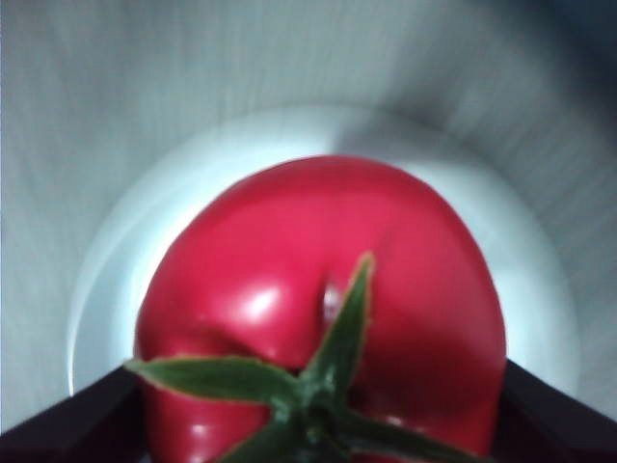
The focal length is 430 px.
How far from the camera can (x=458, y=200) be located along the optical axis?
0.146 m

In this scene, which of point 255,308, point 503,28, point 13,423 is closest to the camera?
point 255,308

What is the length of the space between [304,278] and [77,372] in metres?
0.140

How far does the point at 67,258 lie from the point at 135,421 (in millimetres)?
116

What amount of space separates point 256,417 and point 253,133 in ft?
0.324

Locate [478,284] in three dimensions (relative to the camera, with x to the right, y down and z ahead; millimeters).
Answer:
(30, 10, 79)

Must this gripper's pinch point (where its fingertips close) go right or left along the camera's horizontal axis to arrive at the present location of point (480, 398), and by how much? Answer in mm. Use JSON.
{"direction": "right", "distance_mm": 27}

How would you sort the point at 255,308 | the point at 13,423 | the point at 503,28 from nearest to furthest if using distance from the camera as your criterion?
the point at 255,308, the point at 503,28, the point at 13,423

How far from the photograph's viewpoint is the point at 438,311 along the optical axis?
0.072m

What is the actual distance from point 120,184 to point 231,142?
5.2cm

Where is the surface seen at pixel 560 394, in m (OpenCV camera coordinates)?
(0.046, 0.031, 0.082)

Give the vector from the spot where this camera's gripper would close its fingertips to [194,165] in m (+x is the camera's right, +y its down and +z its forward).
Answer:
(-0.042, -0.052, 0.024)

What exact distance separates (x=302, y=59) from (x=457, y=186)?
0.071 meters

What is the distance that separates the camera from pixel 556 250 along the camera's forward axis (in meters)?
0.167

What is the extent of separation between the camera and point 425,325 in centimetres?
7.1

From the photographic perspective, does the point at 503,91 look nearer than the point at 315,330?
No

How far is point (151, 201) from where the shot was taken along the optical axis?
15.2 centimetres

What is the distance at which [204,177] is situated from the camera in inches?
6.01

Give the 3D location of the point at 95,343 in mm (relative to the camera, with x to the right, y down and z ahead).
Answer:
(-85, 44, 169)

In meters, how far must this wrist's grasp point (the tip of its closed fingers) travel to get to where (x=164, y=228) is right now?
0.074

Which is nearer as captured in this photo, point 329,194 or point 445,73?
point 329,194

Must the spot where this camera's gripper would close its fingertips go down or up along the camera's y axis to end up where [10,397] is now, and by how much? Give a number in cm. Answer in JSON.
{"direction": "down", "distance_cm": 4.3}

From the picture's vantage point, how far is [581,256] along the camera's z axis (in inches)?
6.59

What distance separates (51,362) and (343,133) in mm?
136

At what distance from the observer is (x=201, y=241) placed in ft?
0.253

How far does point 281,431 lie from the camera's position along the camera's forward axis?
0.215ft

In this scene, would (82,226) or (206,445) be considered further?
(82,226)
